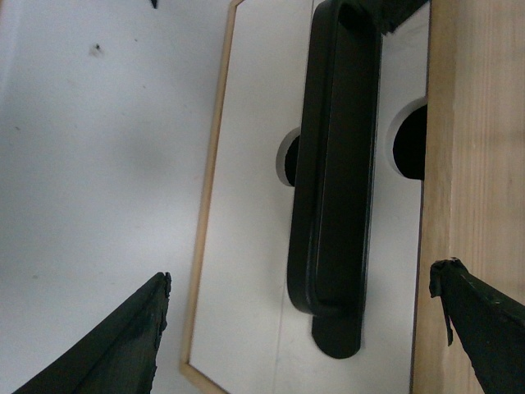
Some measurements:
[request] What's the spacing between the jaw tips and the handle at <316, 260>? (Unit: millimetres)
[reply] 47
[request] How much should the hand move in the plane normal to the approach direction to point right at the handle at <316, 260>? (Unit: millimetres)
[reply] right: 16 / down: 26
